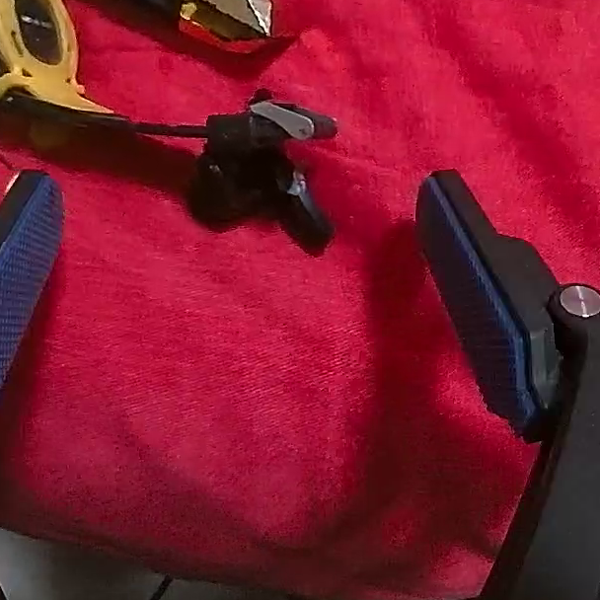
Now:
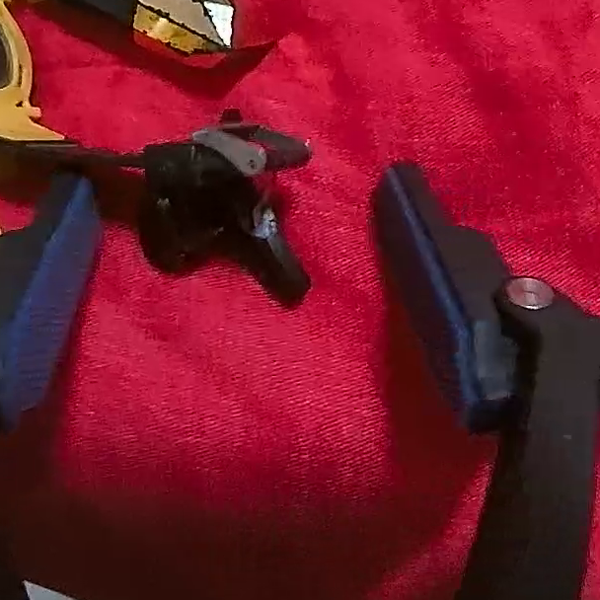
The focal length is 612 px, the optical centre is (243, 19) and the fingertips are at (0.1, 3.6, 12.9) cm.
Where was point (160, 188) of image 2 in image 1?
[213, 155]
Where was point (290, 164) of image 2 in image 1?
[323, 131]
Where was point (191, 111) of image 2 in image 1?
[229, 91]
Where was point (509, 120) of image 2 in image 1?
[496, 103]
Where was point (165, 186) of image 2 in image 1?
[217, 153]
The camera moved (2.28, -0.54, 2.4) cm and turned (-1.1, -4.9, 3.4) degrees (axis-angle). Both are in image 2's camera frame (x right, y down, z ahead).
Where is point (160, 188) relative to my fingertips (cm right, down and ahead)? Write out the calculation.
In image 1: (213, 155)
Lens distortion: small
Corrected for the turn = (213, 155) rotated by (1.1, 4.9, -3.4) degrees = (273, 143)
Shift in x = 273 - 160 = 113 px
Pixels from centre = 273 - 243 = 30 px
Depth = (focal length * move right - pixels from centre * move ahead) / shift = (612 * 2.28 - 30 * 2.4) / 113 = (1395.36 - 72) / 113 = 1323.36 / 113 = 11.7 cm
Right of the camera ≈ -1.7 cm
Down from the camera ≈ 3.4 cm
Offset = (right, down, depth) - fingertips = (-1.7, 3.4, 11.7) - (0.1, 3.6, 12.9) = (-1.8, -0.2, -1.2) cm
Between the fingers? yes
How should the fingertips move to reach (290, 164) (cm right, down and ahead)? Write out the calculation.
In image 1: (323, 131)
Lens distortion: small
Corrected for the turn = (323, 131) rotated by (1.1, 4.9, -3.4) degrees = (383, 114)
Shift in x = 383 - 290 = 93 px
Pixels from centre = 383 - 243 = 140 px
Depth = (focal length * move right - pixels from centre * move ahead) / shift = (612 * 2.28 - 140 * 2.4) / 93 = (1395.36 - 336) / 93 = 1059.36 / 93 = 11.4 cm
Right of the camera = (x - centre x) * depth / focal length = (290 - 243) * 11.4 / 612 = 0.9 cm
Down from the camera = (y - centre y) * depth / focal length = (164 - 19) * 11.4 / 612 = 2.7 cm
Offset = (right, down, depth) - fingertips = (0.9, 2.7, 11.4) - (0.1, 3.6, 12.9) = (0.8, -0.9, -1.5) cm
Between the fingers? maybe
